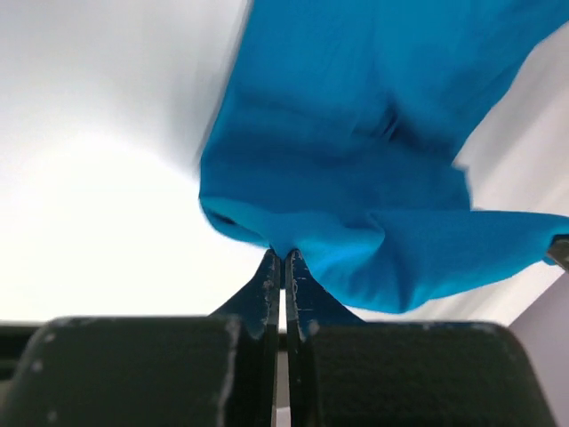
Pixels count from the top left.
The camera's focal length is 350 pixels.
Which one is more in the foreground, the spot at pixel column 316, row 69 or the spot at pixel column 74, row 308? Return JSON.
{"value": "spot at pixel column 316, row 69"}

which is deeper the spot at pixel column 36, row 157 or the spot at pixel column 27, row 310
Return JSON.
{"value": "spot at pixel column 27, row 310"}

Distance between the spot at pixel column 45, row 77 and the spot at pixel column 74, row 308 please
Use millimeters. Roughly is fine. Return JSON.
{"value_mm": 164}

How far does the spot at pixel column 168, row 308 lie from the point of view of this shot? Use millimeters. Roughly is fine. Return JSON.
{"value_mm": 289}

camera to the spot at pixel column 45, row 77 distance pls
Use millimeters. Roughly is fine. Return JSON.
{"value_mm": 170}

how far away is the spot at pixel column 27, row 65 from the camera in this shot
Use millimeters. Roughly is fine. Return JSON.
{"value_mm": 165}

